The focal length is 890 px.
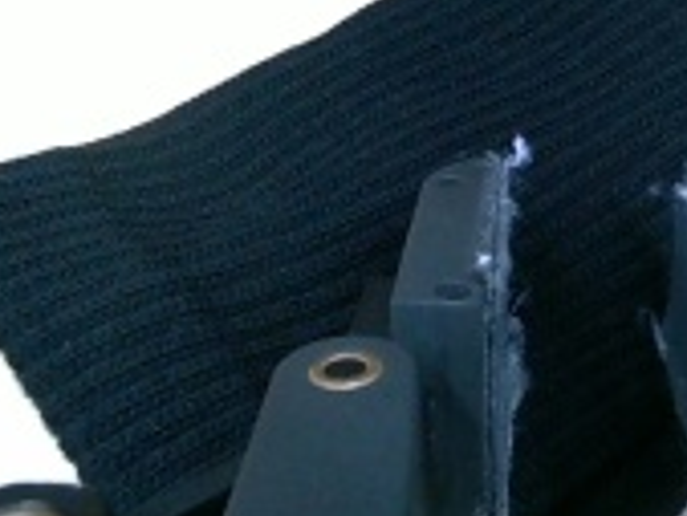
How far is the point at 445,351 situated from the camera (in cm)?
7.4

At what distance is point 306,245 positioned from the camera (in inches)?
4.16

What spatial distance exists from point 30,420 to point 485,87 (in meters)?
0.067

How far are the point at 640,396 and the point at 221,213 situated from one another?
0.173 feet

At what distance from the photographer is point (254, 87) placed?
11.8 cm

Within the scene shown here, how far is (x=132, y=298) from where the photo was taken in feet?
0.342

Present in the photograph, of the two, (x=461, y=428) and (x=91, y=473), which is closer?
(x=461, y=428)

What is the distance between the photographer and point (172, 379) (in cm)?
9.9

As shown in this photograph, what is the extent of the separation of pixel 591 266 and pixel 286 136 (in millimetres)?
41

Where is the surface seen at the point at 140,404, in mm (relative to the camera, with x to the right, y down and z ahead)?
(-20, 15, 98)

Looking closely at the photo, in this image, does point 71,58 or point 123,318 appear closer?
point 123,318

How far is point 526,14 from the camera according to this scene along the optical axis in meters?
0.123

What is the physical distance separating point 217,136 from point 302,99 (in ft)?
0.038

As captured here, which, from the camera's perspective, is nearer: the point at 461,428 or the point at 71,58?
the point at 461,428

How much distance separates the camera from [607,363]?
0.095m

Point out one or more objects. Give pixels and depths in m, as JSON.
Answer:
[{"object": "flat ribbed cuff", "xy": [270, 209], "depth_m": 0.108}]

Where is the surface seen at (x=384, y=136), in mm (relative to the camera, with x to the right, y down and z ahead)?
(5, -15, 112)

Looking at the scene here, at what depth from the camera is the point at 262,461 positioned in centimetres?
6.4
